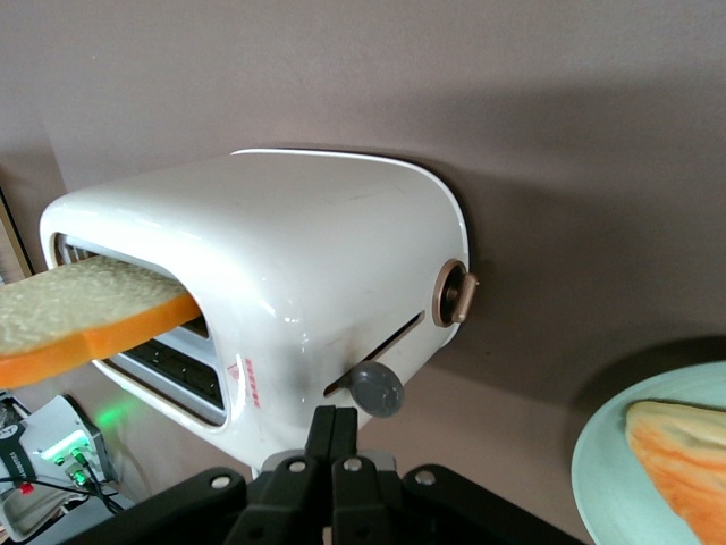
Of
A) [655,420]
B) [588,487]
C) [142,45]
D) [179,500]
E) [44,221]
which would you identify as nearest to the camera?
[179,500]

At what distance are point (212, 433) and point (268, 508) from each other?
14.8 centimetres

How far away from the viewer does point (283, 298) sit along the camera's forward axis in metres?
0.164

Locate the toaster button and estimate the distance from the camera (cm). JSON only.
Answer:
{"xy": [374, 390], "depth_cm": 16.8}

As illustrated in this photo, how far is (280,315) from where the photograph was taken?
0.163 meters

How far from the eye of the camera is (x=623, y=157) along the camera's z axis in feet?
0.707

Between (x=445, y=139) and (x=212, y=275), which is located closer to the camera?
(x=212, y=275)

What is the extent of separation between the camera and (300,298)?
0.166m

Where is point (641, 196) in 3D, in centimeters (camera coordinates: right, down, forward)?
(13.7, -3.8, 21.7)

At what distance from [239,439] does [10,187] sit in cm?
77.8

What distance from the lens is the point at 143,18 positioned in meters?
0.385

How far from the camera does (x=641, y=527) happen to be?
27.1 cm

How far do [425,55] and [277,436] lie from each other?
0.221 metres

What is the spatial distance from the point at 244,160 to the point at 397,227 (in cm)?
14.2

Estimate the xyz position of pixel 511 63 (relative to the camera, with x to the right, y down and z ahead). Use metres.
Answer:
(0.076, -0.112, 0.230)

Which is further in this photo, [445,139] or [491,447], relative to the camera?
[491,447]

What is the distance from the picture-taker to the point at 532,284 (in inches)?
10.44

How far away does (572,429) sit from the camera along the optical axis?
0.284m
